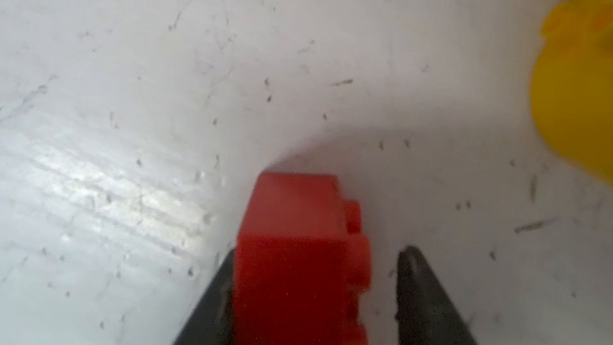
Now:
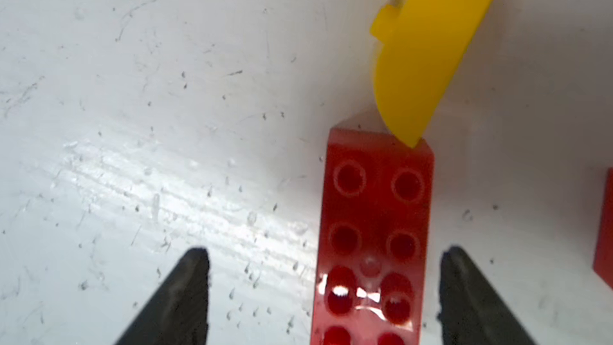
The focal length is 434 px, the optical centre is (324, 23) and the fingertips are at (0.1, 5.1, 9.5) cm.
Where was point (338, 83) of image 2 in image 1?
[484, 103]
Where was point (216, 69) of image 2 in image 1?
[315, 76]
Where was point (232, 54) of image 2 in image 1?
[339, 56]
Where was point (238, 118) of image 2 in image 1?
[344, 146]
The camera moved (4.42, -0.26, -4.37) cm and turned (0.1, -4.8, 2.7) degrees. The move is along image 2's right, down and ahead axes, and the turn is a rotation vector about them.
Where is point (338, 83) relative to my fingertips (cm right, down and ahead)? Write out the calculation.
Same point in image 1: (484, 103)
Lens distortion: small
With the camera's turn undone = (484, 103) rotated by (-0.1, 4.8, -2.7) degrees = (531, 98)
Disparity in x = 531 − 338 = 193 px
Pixels from centre = 531 − 324 = 207 px
Depth = (focal length × move right − pixels from centre × move ahead) ÷ disparity = (434 × 4.42 − 207 × (-4.37)) ÷ 193 = (1918.28 − (-904.59)) ÷ 193 = 2822.87 ÷ 193 = 14.6 cm
Right of the camera = (x − centre x) × depth ÷ focal length = (338 − 324) × 14.6 ÷ 434 = 0.5 cm
Down from the camera = (y − centre y) × depth ÷ focal length = (83 − 23) × 14.6 ÷ 434 = 2.0 cm
From the fingertips = (right, down, depth) − fingertips = (0.5, 2.0, 14.6) − (0.1, 5.1, 9.5) = (0.4, -3.1, 5.1) cm
Would the fingertips close on that exact spot? no
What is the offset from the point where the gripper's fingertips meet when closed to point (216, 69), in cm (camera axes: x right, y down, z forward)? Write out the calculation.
Same point in image 1: (315, 76)
Lens distortion: small
With the camera's turn undone = (315, 76) rotated by (-0.1, 4.8, -2.7) degrees = (354, 76)
Disparity in x = 354 − 216 = 138 px
Pixels from centre = 354 − 324 = 30 px
Depth = (focal length × move right − pixels from centre × move ahead) ÷ disparity = (434 × 4.42 − 30 × (-4.37)) ÷ 138 = (1918.28 − (-131.1)) ÷ 138 = 2049.38 ÷ 138 = 14.9 cm
Right of the camera = (x − centre x) × depth ÷ focal length = (216 − 324) × 14.9 ÷ 434 = -3.7 cm
Down from the camera = (y − centre y) × depth ÷ focal length = (69 − 23) × 14.9 ÷ 434 = 1.6 cm
From the fingertips = (right, down, depth) − fingertips = (-3.7, 1.6, 14.9) − (0.1, 5.1, 9.5) = (-3.8, -3.5, 5.4) cm
Would the fingertips close on that exact spot? no
